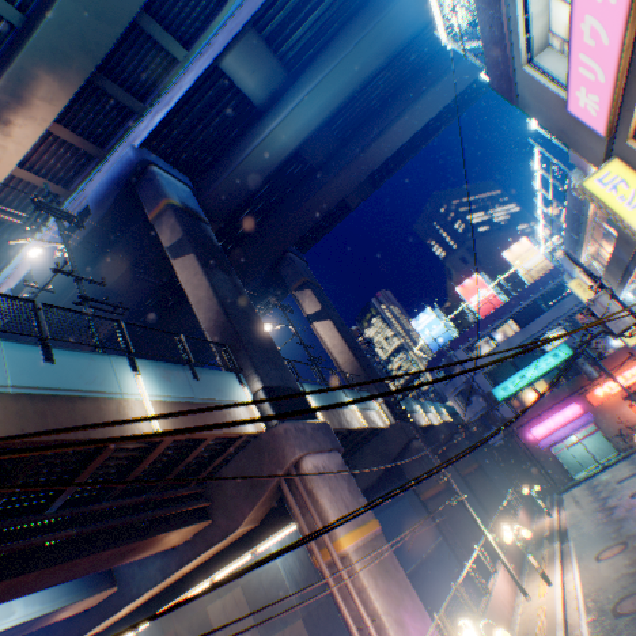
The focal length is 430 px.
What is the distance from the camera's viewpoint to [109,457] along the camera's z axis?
1154 centimetres

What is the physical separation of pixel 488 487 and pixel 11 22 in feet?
137

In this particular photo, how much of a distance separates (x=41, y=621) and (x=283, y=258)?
25.7 m

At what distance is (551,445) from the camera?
40.1 m

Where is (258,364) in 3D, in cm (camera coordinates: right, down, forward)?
(-240, 186, 1715)

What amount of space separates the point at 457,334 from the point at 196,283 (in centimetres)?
3426

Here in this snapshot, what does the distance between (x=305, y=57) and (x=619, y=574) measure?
26.4m

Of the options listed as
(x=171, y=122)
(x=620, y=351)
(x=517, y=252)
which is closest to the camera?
(x=171, y=122)

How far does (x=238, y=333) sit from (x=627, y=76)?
1398 cm

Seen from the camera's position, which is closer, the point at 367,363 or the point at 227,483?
the point at 227,483

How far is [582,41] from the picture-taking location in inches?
302

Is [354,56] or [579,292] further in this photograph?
[579,292]

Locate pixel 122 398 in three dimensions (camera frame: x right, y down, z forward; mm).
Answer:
(-5110, 2107, 11097)

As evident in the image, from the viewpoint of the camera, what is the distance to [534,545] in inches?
967

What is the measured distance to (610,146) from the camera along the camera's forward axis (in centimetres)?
960

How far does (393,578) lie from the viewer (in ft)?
48.5

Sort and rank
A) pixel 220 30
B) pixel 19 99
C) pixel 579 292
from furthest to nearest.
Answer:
pixel 579 292 → pixel 220 30 → pixel 19 99

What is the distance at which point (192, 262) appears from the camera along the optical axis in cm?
1946

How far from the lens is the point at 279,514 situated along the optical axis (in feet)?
52.7

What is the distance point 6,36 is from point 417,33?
1965 centimetres

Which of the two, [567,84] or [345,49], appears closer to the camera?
[567,84]

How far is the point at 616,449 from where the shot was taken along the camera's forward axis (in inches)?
1494

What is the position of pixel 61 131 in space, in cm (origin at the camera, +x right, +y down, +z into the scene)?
(-1126, -817, 1841)
